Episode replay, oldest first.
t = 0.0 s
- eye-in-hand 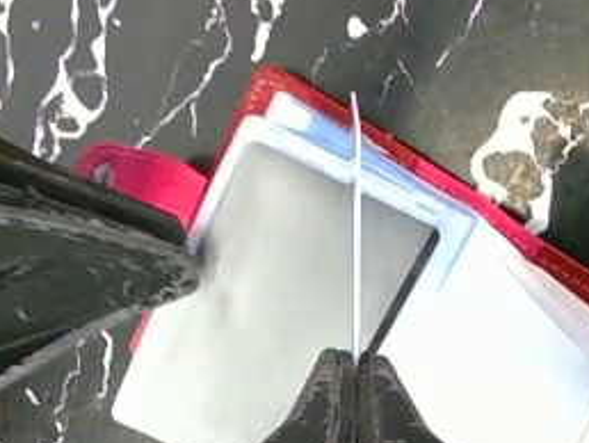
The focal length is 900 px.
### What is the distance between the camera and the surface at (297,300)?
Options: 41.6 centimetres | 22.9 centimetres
22.9 centimetres

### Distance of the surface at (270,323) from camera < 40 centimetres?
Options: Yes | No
Yes

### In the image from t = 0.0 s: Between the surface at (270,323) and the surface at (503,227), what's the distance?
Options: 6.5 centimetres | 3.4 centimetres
6.5 centimetres

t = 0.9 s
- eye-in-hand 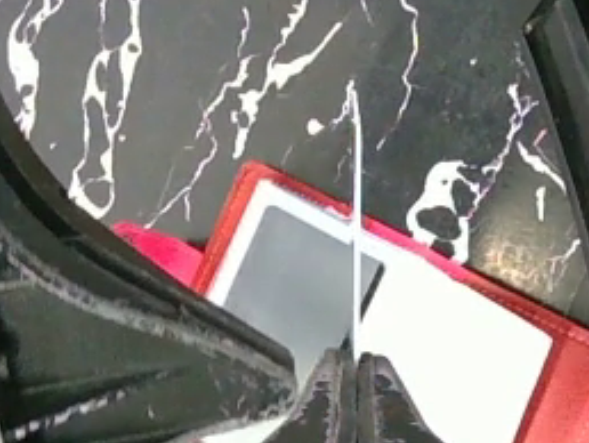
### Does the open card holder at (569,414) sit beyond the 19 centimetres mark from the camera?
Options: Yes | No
Yes

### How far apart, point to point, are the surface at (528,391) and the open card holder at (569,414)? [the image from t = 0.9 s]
1.4 centimetres

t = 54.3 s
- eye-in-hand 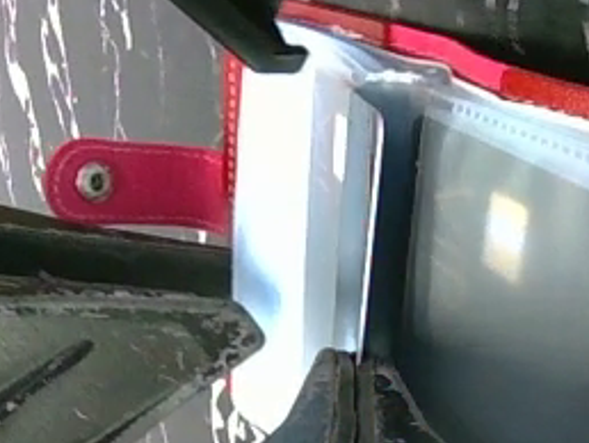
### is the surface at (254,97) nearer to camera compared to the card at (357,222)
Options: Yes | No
No

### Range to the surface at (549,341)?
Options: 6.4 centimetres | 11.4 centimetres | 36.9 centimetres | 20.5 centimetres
11.4 centimetres

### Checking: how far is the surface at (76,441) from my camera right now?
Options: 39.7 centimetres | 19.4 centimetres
19.4 centimetres

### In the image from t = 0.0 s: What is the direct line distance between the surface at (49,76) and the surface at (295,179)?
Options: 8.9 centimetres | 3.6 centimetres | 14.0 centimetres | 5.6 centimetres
14.0 centimetres

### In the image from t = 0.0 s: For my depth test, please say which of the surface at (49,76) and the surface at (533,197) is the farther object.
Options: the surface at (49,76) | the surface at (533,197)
the surface at (49,76)

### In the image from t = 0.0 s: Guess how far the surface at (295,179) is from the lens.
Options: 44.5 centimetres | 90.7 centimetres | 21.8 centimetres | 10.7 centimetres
21.8 centimetres

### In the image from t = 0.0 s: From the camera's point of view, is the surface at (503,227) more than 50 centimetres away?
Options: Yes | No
No

